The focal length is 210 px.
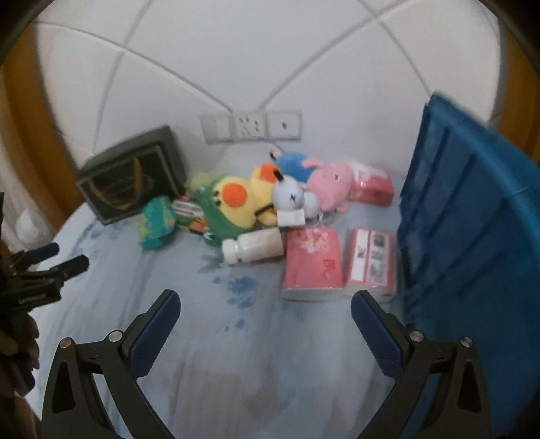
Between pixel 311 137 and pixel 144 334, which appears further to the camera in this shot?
pixel 311 137

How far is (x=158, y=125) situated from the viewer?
1.538 ft

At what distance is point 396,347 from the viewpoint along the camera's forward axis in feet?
0.198

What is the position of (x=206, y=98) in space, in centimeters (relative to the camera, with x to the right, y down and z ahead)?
(-14.5, -32.0, 41.6)

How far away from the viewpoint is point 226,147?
1.699ft

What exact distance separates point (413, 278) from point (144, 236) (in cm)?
49.6

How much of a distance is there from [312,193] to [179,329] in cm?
34.3

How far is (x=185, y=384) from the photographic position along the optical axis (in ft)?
0.787

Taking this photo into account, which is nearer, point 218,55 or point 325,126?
point 218,55

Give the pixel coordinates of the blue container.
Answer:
(471, 243)

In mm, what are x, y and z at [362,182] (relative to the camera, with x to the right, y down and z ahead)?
(220, -110, 430)

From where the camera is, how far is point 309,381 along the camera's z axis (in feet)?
0.784

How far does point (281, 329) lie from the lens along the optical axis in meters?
0.296

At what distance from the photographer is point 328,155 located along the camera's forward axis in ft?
1.654

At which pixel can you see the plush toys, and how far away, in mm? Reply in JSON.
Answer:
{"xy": [242, 199], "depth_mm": 364}

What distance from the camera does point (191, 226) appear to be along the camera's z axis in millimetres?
425

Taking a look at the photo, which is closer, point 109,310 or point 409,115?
point 109,310

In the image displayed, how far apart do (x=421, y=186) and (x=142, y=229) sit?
1.766ft

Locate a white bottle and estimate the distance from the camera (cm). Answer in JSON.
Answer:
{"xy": [253, 248], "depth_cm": 35.0}

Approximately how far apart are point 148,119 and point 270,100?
341 mm
